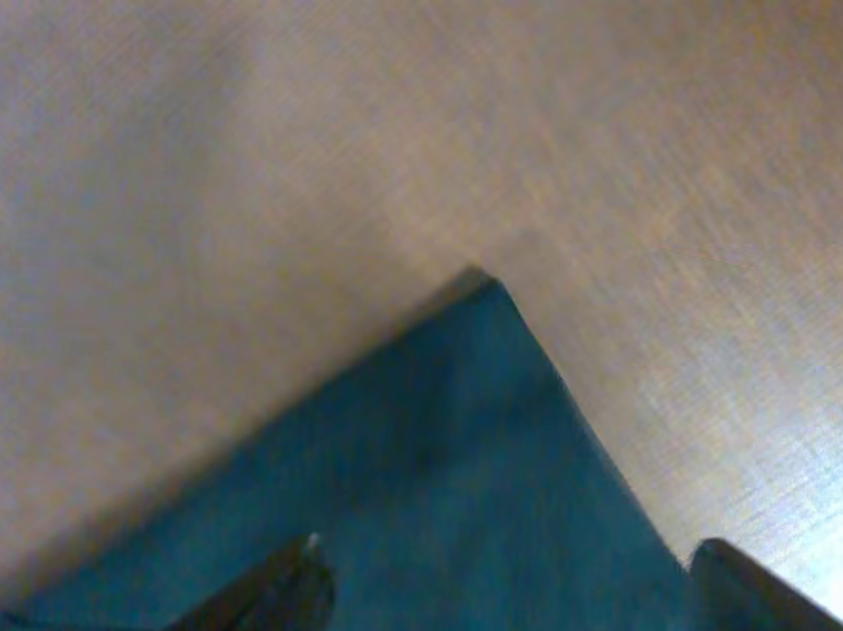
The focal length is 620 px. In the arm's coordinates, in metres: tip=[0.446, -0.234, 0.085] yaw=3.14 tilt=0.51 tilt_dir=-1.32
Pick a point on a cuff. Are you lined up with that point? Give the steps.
Cuff: at (454, 475)
Spot straight below the gripper: (548, 478)
Error right in the picture ≈ -0.028 m
Error up in the picture ≈ 0.001 m
Picture right, in the arm's axes = (cos(yaw), sin(yaw)) = (cos(3.14), sin(3.14)) = (-1.000, 0.002)
Picture up, in the arm's axes = (-sin(yaw), cos(yaw)) = (-0.002, -1.000)
Move = error right × picture right + error up × picture up = -0.028 × (-1.000, 0.002) + 0.001 × (-0.002, -1.000) = (0.028, -0.001) m
New position = tip + move = (0.446, -0.234) + (0.028, -0.001) = (0.474, -0.235) m
Length of the move = √(0.028² + (-0.001)²) = 0.028 m
Lined up (within 0.02 m)? 0.028 ≥ 0.02, so no
